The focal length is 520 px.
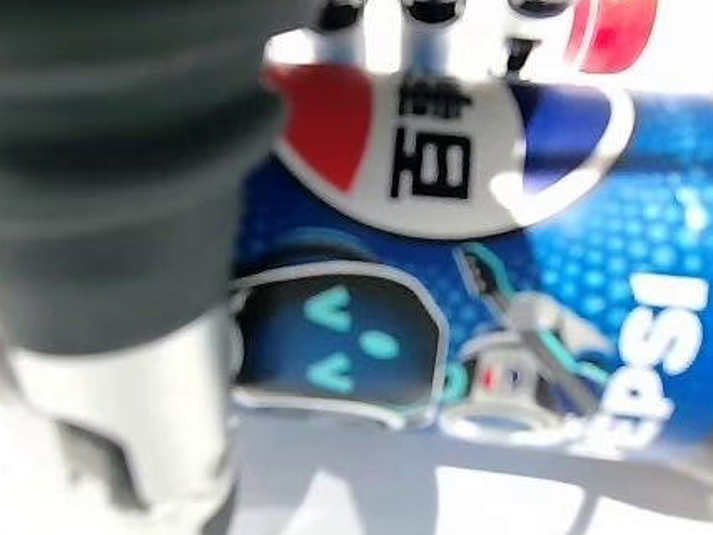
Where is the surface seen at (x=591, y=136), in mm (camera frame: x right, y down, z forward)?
(37, -20, 83)

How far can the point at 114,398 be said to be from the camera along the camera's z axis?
60 millimetres

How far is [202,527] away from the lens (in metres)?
0.076

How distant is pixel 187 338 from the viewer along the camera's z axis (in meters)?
0.063

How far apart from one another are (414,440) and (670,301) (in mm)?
101

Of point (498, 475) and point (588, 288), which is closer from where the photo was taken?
point (588, 288)

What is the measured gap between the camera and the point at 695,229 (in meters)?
0.078

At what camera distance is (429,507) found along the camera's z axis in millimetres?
156

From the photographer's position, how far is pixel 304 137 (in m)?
0.086

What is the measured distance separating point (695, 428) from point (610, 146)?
0.151ft

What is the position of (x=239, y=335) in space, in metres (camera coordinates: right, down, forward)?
(-0.018, 0.010, 0.081)

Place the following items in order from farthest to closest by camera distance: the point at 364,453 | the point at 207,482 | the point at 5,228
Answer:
the point at 364,453
the point at 207,482
the point at 5,228

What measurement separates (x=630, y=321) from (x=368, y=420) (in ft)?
0.144

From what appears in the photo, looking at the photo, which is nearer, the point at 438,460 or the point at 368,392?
the point at 368,392

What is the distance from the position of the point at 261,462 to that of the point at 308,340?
0.092 meters

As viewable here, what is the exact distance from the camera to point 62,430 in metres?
0.061

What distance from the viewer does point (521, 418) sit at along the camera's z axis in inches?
3.28

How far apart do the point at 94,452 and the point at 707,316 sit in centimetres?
8.4

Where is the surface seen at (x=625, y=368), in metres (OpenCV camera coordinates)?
(0.039, 0.015, 0.077)

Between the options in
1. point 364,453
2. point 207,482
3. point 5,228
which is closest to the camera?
point 5,228

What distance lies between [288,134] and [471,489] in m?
0.122

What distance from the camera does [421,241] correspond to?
0.081 m

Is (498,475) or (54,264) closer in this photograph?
(54,264)
